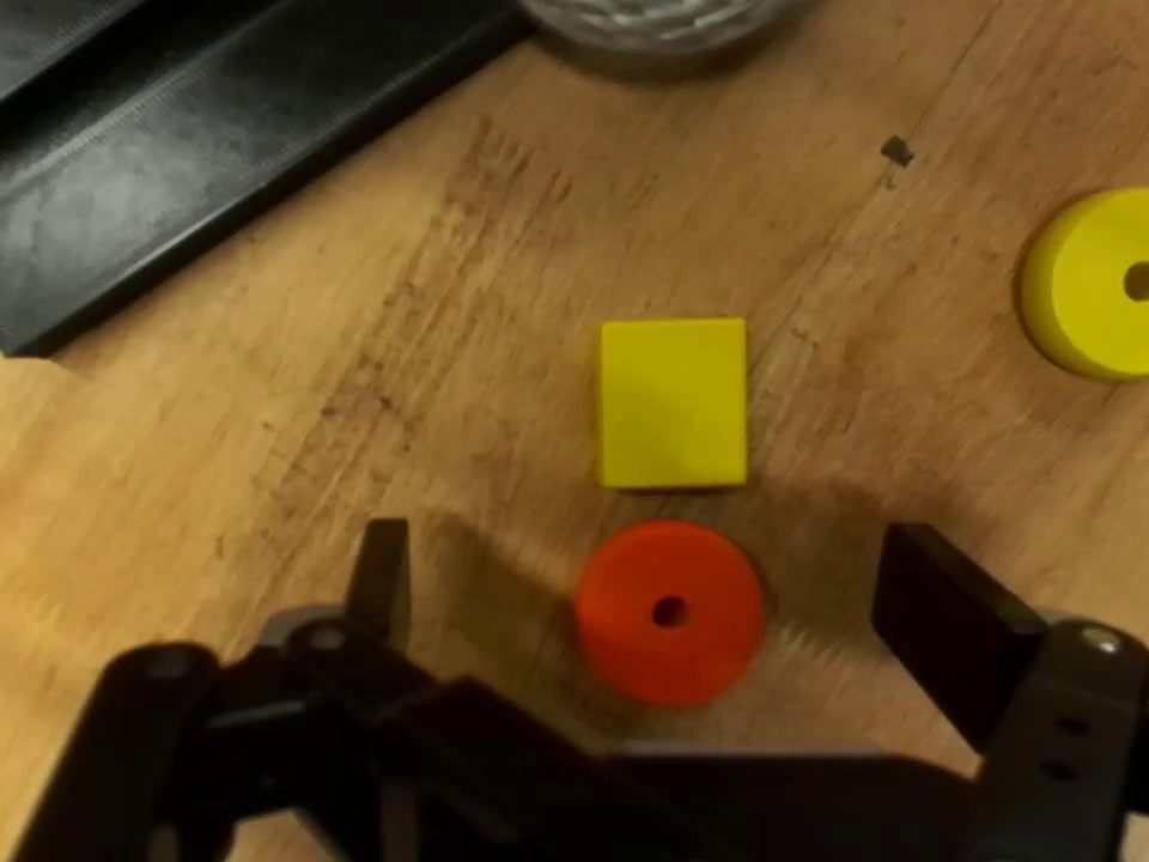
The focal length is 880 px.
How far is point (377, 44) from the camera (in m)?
0.15
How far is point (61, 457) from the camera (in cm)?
17.4
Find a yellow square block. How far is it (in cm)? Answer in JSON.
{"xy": [674, 404], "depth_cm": 16.6}
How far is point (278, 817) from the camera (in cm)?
18.3
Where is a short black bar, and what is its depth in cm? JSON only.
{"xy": [190, 157], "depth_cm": 15.6}
